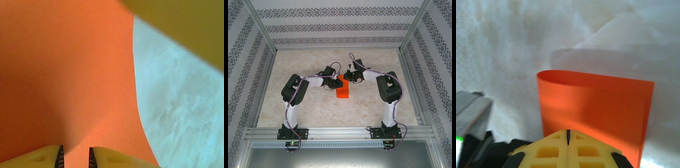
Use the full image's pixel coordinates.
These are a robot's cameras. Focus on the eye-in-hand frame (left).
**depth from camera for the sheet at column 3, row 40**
7.1 centimeters

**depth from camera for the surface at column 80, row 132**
10.5 centimeters

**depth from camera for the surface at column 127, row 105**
12.4 centimeters

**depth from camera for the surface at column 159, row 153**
16.1 centimeters

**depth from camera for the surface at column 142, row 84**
13.2 centimeters

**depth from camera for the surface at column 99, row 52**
10.5 centimeters

